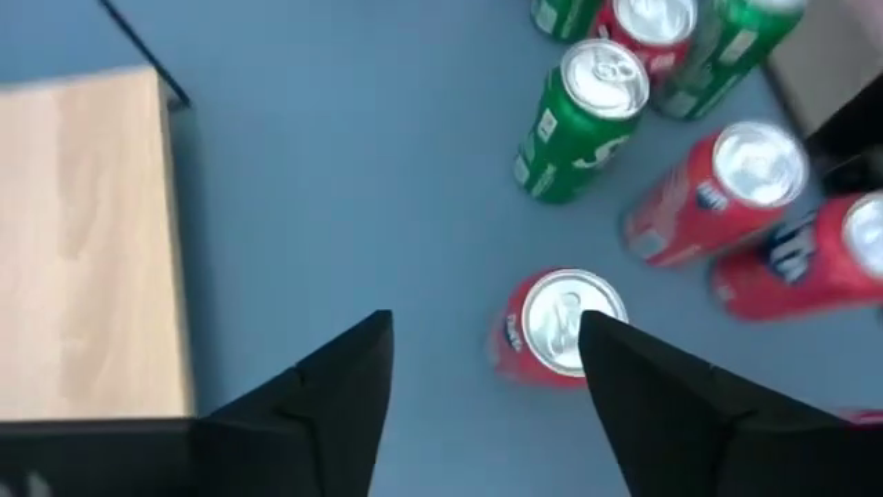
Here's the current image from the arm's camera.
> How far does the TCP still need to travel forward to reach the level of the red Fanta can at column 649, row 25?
Roughly 21.6 cm
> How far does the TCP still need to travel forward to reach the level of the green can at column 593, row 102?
Roughly 17.5 cm
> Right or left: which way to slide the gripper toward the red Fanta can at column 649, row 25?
Right
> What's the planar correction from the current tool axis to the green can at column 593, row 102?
Right: 7.5 cm, up: 4.9 cm
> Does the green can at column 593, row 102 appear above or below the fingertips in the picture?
Above
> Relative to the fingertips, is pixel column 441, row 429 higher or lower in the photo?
Lower
